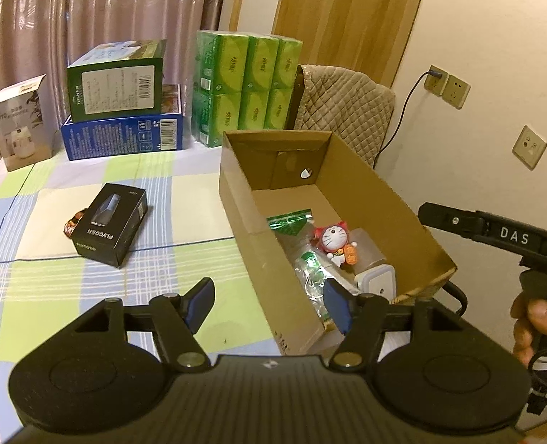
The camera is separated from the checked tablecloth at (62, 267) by 12.0 inches.
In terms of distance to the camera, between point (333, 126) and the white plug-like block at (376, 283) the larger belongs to point (333, 126).
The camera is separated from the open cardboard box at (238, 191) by 13.9 inches.
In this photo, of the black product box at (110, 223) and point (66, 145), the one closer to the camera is the black product box at (110, 223).
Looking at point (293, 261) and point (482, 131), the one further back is point (482, 131).
